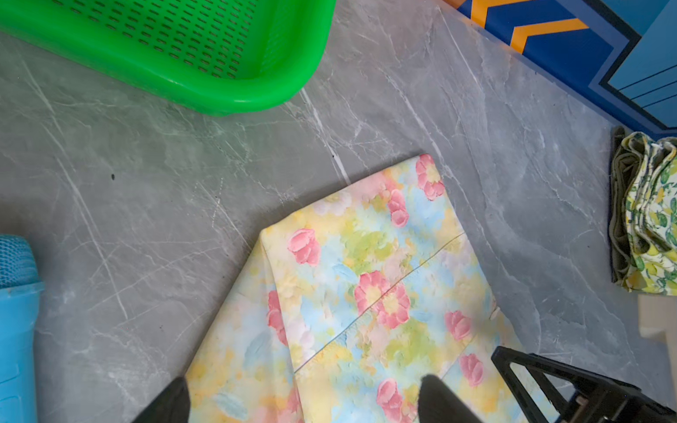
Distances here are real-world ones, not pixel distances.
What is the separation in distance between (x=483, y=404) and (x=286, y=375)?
23.9 cm

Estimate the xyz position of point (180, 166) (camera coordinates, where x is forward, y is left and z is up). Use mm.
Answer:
(229, 130, 34)

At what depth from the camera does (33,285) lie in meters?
0.15

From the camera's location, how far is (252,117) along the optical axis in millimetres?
263

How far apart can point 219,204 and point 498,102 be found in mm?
391

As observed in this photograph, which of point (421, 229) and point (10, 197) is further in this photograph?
point (421, 229)

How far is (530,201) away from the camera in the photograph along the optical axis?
0.43 meters

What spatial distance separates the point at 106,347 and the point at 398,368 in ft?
0.83

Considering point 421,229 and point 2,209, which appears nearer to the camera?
point 2,209

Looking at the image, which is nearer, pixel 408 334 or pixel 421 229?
pixel 408 334

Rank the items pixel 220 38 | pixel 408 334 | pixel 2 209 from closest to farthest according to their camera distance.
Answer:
pixel 2 209, pixel 220 38, pixel 408 334

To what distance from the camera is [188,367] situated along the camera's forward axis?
0.20 meters

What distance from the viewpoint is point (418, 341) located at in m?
0.31

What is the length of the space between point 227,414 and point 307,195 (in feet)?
0.59

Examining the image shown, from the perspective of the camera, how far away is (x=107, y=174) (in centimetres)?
20.4

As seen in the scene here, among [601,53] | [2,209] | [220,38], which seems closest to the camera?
[2,209]

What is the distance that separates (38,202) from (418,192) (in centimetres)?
33.4

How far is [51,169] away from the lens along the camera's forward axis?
18.8 centimetres

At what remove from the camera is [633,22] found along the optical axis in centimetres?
43.9

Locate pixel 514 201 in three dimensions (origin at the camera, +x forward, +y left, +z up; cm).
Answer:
(41.3, -22.9, 1.1)

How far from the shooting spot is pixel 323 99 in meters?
0.30

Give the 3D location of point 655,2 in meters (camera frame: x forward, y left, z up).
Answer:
(0.414, -0.384, 0.237)

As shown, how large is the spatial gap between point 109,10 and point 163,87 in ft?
0.48
